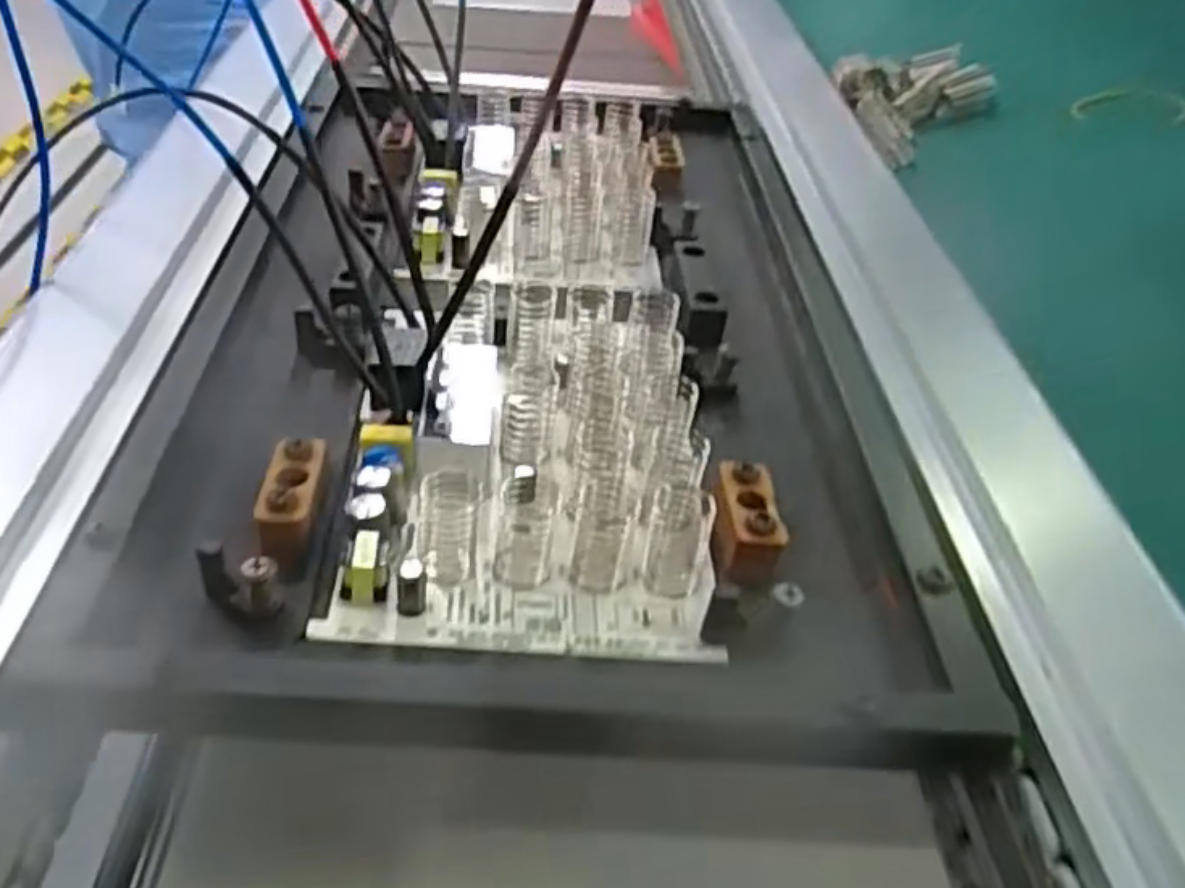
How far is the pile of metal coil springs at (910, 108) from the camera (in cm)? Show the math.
Edge pixels: (874, 147), (988, 68)
Actual span: about 6.3 cm
Span in the image = sqrt((988 - 874)^2 + (147 - 68)^2) = 139 px
Focal length: about 930 px
Distance = focal length * actual span / span in the image = 930 * 6.3 / 139 = 42.2 cm
